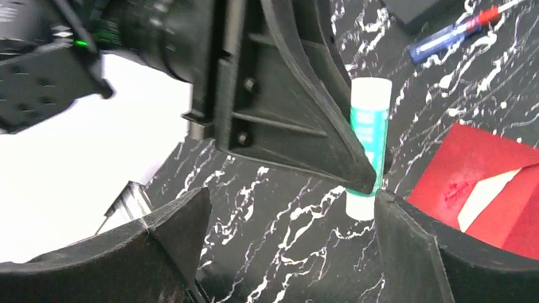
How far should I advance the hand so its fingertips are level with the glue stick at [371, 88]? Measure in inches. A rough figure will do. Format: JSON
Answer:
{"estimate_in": 2}
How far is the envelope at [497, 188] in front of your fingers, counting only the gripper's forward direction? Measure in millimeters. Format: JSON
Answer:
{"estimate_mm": 124}
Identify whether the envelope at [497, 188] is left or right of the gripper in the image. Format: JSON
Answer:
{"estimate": "right"}
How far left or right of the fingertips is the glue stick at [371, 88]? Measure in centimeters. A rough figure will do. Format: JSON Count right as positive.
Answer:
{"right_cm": 4}
